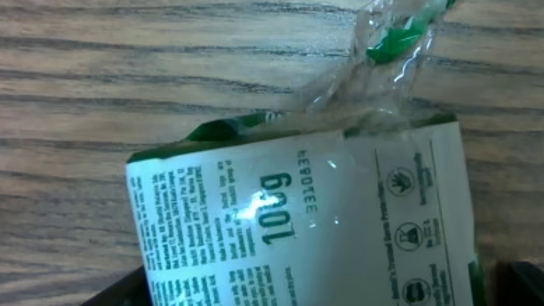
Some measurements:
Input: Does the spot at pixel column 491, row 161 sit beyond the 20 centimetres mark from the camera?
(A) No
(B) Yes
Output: (A)
